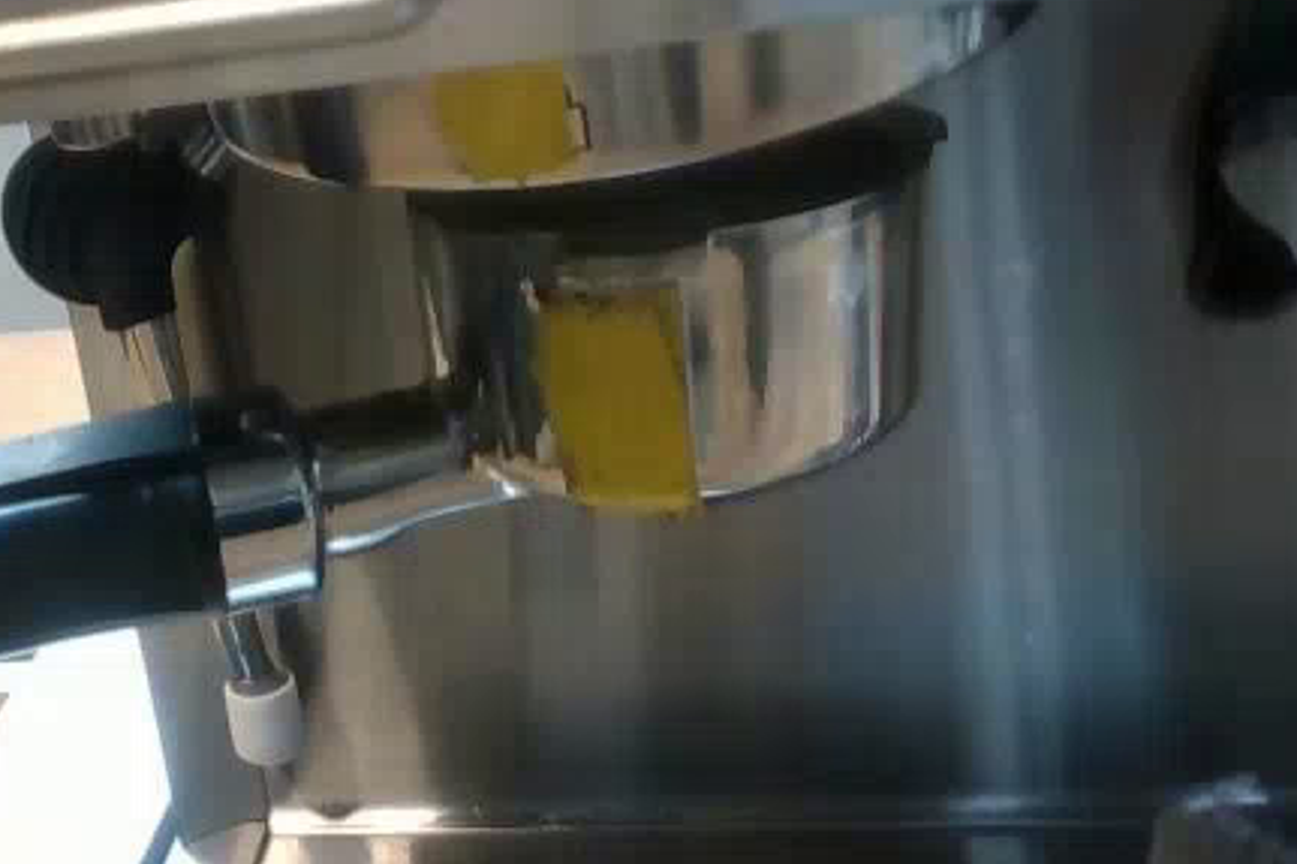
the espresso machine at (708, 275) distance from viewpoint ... 0.191 m
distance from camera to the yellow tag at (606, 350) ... 0.198 m
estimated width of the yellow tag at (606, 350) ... 0.016 m
